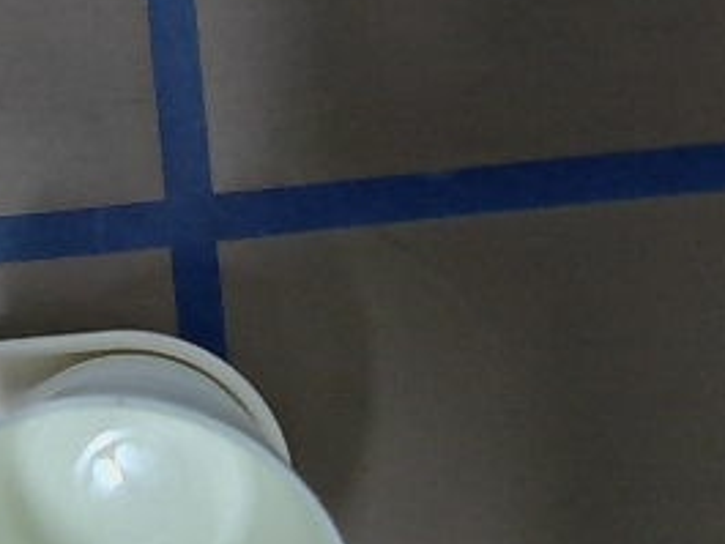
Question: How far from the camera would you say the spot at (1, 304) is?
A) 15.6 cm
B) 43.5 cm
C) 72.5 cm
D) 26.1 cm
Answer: D)

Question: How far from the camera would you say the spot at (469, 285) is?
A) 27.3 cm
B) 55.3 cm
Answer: A)

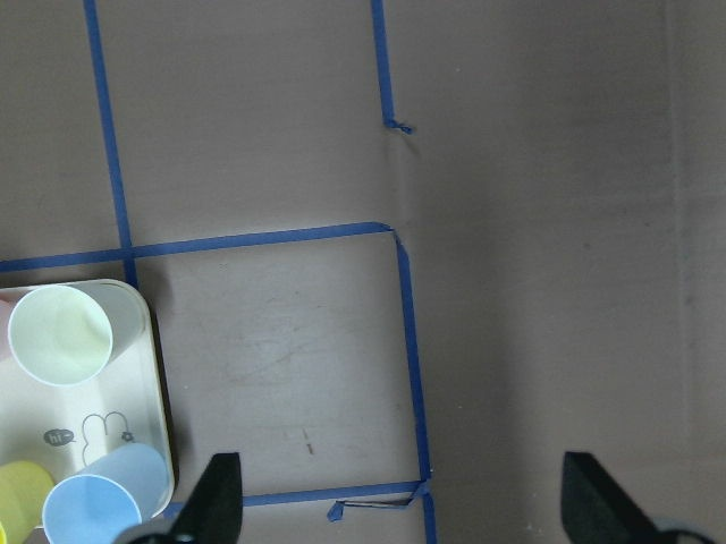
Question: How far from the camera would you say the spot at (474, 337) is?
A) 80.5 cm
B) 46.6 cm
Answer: B)

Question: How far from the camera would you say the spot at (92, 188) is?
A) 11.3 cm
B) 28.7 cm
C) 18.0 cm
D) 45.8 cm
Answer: D)

